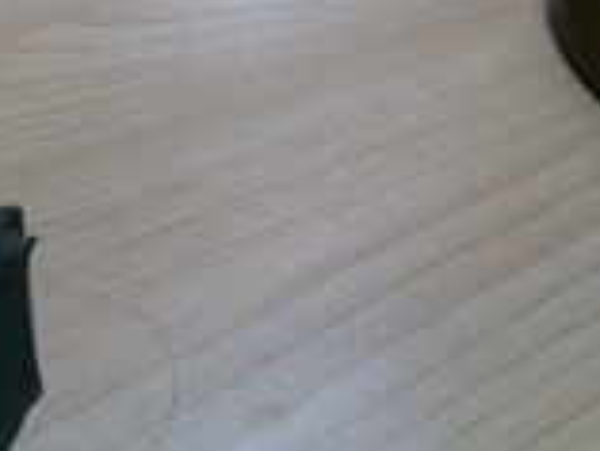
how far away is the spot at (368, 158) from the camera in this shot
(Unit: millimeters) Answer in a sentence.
From the lens, the spot at (368, 158) is about 210 millimeters away.
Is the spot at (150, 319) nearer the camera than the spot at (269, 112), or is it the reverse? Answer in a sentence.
In this photo, of the spot at (150, 319) and the spot at (269, 112), the one closer to the camera is the spot at (150, 319).
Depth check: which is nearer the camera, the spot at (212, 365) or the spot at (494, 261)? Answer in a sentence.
The spot at (212, 365) and the spot at (494, 261) differ in depth, and the closer of them is the spot at (212, 365).
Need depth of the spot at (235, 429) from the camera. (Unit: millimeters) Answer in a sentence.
The z-distance from the camera to the spot at (235, 429) is 165 millimeters.
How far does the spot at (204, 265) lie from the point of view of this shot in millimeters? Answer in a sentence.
Relative to the camera, the spot at (204, 265) sits at a depth of 185 millimeters.
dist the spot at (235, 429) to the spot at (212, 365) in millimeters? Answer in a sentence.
Measured point to point, the spot at (235, 429) and the spot at (212, 365) are 15 millimeters apart.
